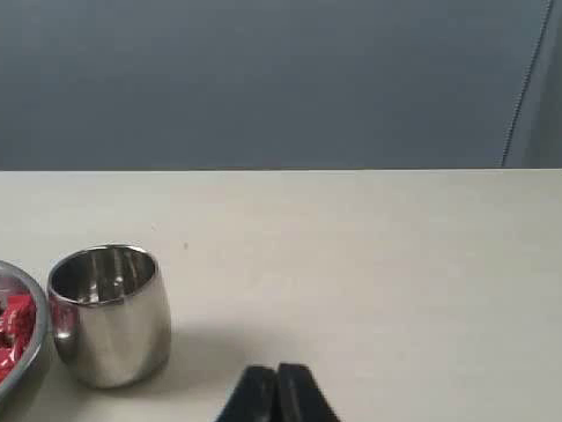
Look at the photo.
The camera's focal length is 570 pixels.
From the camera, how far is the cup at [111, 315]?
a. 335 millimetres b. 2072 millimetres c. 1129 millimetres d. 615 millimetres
a. 335 millimetres
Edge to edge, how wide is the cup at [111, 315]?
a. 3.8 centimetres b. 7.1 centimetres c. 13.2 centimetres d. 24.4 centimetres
b. 7.1 centimetres
